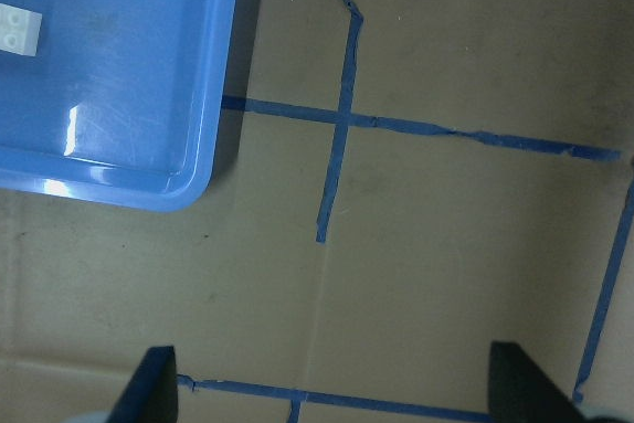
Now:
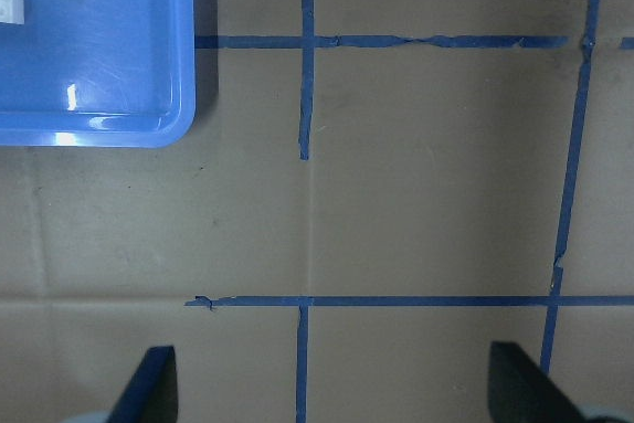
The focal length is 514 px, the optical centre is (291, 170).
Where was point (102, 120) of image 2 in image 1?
[104, 172]
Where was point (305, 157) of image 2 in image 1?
[321, 240]
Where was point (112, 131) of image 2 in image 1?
[114, 187]
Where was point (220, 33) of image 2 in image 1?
[249, 96]
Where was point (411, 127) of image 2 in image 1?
[441, 224]
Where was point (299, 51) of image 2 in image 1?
[332, 126]
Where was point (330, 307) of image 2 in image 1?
[325, 406]
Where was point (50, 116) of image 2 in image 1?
[47, 158]
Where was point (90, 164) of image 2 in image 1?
[83, 215]
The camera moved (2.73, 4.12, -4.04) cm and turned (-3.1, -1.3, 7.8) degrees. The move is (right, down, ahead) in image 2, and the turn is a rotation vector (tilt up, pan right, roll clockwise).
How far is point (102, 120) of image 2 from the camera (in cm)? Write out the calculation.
Same point in image 1: (104, 172)
Lens distortion: small
Corrected for the turn = (104, 172) rotated by (3.1, 1.3, -7.8) degrees = (117, 169)
Disparity in y = 169 - 120 = 49 px
Pixels from centre = 169 - 170 = -1 px
Depth = (focal length · move down - pixels from centre · move ahead) / disparity = (514 · 4.12 - (-1) · (-4.04)) / 49 = (2117.68 - 4.04) / 49 = 2113.64 / 49 = 43.1 cm
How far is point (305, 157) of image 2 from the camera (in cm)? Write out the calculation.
Same point in image 1: (321, 240)
Lens distortion: small
Corrected for the turn = (321, 240) rotated by (3.1, 1.3, -7.8) degrees = (340, 207)
Disparity in y = 207 - 157 = 50 px
Pixels from centre = 207 - 170 = 37 px
Depth = (focal length · move down - pixels from centre · move ahead) / disparity = (514 · 4.12 - 37 · (-4.04)) / 50 = (2117.68 - (-149.48)) / 50 = 2267.16 / 50 = 45.3 cm
